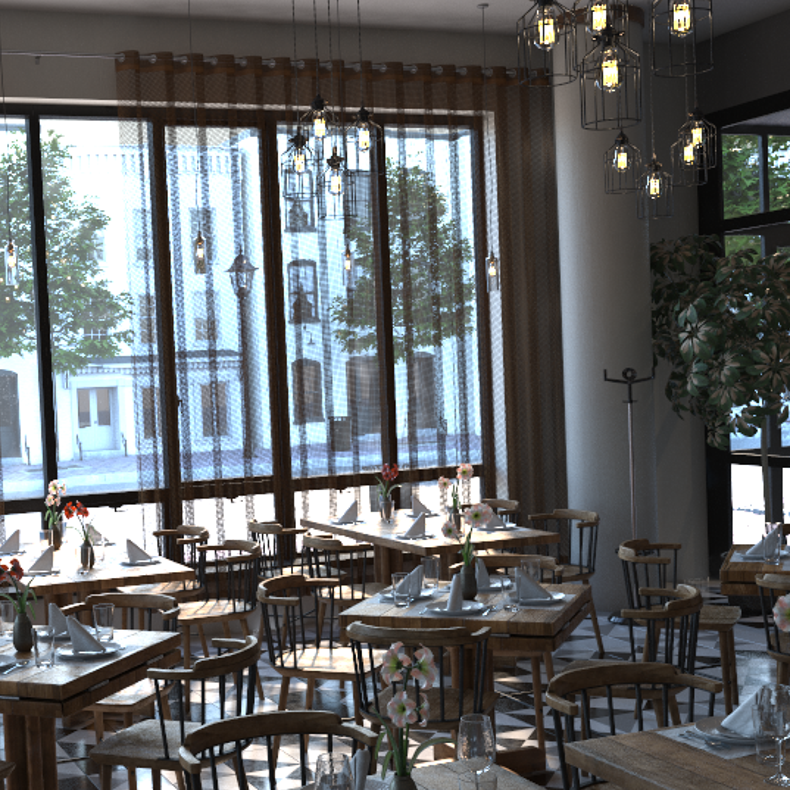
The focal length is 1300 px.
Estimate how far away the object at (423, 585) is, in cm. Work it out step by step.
Opposite edges: (374, 596), (448, 583)
Actual size ≈ 32.0 cm
Size in the image = √((448 − 374)² + (596 − 583)²) = 75 px
Depth = focal length × actual size / size in the image = 1300 × 32.0 / 75 = 554.7 cm
